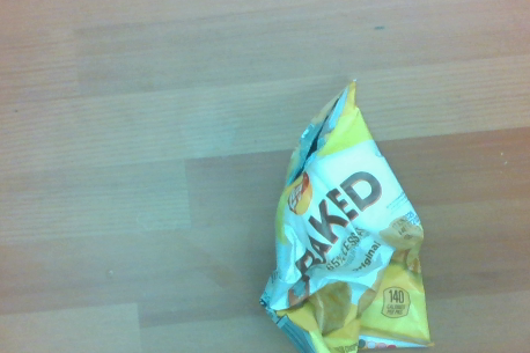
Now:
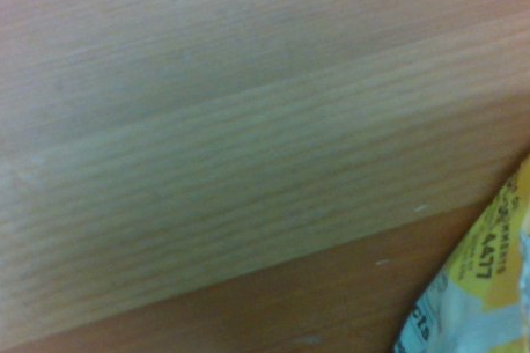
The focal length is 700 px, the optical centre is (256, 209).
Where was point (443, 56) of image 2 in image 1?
[386, 86]
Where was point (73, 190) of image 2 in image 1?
[240, 112]
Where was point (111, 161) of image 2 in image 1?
[256, 104]
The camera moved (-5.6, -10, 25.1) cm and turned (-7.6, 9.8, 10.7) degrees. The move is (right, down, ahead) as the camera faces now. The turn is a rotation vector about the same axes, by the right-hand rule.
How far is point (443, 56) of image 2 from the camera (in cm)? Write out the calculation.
Match in image 1: (386, 86)
Lens distortion: small
Corrected for the turn = (386, 86) rotated by (7.6, -9.8, -10.7) degrees = (233, -21)
Parallax in x = 233 - 443 = -210 px
Pixels from centre = 233 - 256 = -23 px
Depth = (focal length * move right - pixels from centre * move ahead) / parallax = (700 * (-5.6) - (-23) * 25.1) / (-210) = (-3920 - (-577.3)) / (-210) = -3342.7 / (-210) = 15.9 cm
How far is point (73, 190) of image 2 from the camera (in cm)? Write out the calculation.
Match in image 1: (240, 112)
Lens distortion: small
Corrected for the turn = (240, 112) rotated by (7.6, -9.8, -10.7) degrees = (89, 29)
Parallax in y = 29 - 190 = -161 px
Pixels from centre = 29 - 209 = -180 px
Depth = (focal length * move down - pixels from centre * move ahead) / parallax = (700 * (-10) - (-180) * 25.1) / (-161) = (-7000 - (-4518)) / (-161) = -2482 / (-161) = 15.4 cm
